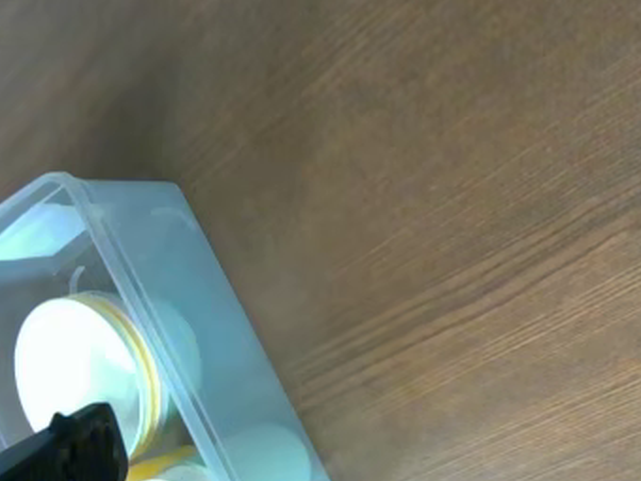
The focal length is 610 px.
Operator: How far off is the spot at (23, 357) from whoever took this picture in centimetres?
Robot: The camera is 46.0 cm from the spot at (23, 357).
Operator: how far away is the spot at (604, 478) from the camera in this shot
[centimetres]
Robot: That's 33.8 cm.
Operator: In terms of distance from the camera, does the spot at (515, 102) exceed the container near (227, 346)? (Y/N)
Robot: N
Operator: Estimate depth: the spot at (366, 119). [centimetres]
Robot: The depth is 38.3 cm.
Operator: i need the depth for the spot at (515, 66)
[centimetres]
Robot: 33.0 cm, roughly.
